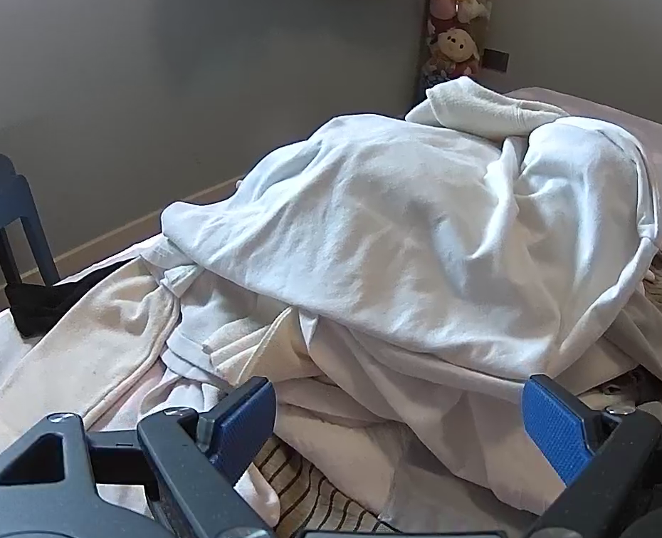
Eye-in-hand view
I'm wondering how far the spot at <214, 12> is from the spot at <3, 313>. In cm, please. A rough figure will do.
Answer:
98 centimeters or so.
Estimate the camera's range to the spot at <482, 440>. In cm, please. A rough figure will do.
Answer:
28 centimeters, roughly.
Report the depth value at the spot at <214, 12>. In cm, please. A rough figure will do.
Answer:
About 116 centimeters from the camera.
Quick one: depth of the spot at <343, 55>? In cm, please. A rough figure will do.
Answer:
Close to 157 centimeters.
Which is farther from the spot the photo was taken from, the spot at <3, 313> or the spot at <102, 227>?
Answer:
The more distant is the spot at <102, 227>.
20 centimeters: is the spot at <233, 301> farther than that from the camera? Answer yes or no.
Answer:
Yes
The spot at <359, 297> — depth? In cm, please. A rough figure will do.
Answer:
The spot at <359, 297> sits about 30 centimeters away.
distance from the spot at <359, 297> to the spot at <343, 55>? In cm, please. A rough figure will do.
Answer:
Close to 143 centimeters.
